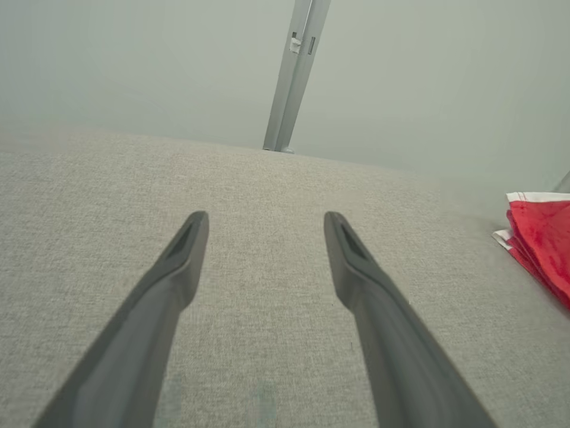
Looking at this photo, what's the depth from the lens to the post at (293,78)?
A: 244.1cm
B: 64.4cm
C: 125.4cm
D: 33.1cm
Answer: B
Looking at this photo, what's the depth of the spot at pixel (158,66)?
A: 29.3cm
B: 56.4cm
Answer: B
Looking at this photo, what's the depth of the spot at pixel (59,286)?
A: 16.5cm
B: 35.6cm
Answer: A
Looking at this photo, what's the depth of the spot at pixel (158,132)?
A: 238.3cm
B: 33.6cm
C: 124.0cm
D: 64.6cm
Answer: D
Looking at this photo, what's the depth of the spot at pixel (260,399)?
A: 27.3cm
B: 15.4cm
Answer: B
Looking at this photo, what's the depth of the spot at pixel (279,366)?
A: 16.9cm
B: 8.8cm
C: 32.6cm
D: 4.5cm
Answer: A
